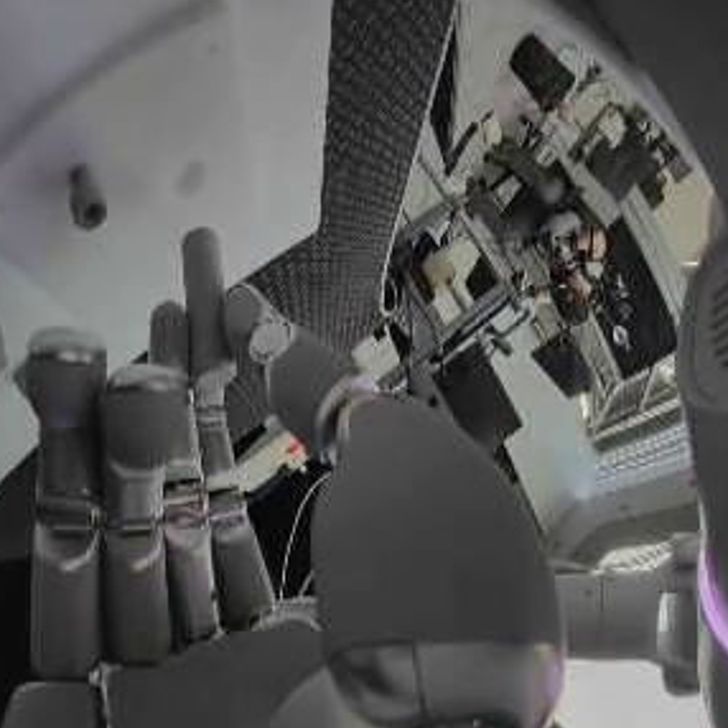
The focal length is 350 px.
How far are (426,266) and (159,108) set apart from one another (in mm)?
1323

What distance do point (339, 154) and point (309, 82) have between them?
0.215 ft

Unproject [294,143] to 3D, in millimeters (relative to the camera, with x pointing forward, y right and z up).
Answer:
(179, -35, 102)

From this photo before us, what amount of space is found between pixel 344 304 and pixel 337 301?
0.028 metres

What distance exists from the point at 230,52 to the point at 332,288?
0.890ft

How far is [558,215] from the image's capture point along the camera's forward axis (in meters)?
2.295

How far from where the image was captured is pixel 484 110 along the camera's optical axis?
1.877 meters

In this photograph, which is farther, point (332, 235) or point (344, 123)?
point (332, 235)

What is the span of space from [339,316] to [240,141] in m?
0.311

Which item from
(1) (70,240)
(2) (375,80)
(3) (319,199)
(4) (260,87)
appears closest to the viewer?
(1) (70,240)

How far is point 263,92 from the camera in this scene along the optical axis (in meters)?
0.141

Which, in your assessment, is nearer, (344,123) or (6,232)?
(6,232)

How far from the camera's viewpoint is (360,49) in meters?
0.162

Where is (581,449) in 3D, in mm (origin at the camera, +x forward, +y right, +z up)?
(3399, 2437, -654)

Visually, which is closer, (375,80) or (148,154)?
(148,154)

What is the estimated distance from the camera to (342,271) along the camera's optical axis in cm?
36.1

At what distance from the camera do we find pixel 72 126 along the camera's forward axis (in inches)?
3.18

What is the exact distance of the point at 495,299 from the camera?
1237 mm

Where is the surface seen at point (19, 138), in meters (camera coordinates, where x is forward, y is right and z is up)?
(0.067, -0.110, 0.070)

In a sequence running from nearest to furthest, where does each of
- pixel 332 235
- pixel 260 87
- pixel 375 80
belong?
pixel 260 87 → pixel 375 80 → pixel 332 235

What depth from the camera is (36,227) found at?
0.091m

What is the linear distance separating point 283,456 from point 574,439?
10.787 ft

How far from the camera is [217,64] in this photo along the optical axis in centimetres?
11.1
